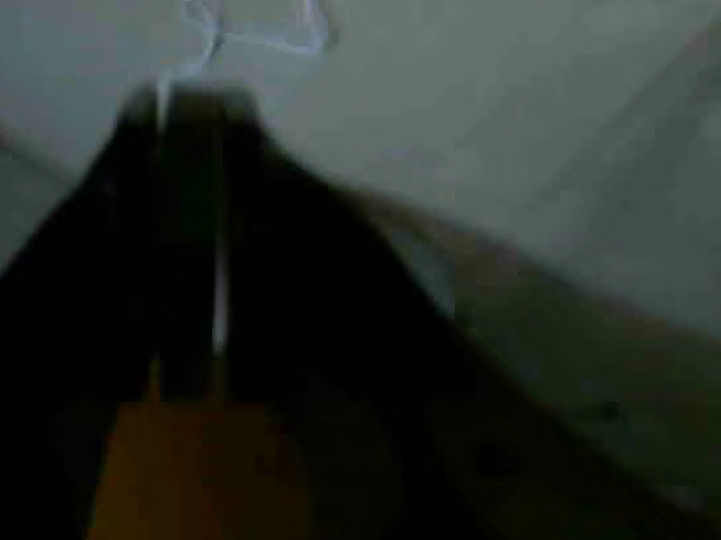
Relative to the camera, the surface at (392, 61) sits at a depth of 13.4 in.
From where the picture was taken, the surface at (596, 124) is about 13.7 in away.
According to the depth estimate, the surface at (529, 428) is 2.6 in from the camera.
